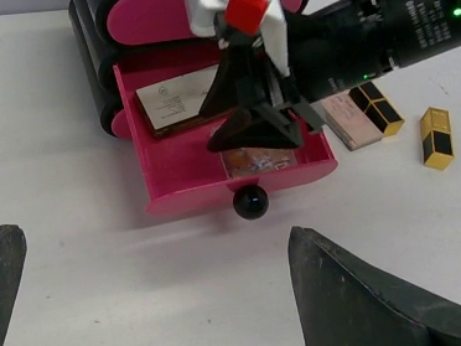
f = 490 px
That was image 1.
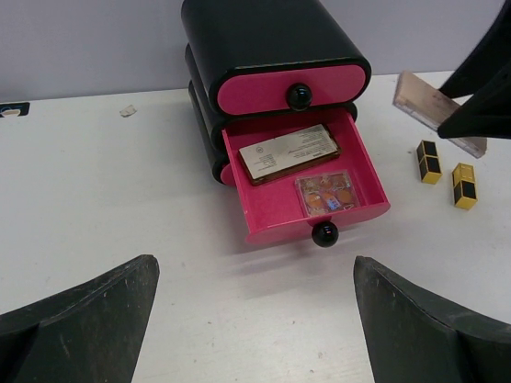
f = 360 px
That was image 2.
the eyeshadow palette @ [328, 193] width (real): 68mm
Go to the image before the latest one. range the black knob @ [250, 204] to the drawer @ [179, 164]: 78mm
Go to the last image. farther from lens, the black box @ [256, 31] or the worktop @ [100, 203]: the worktop
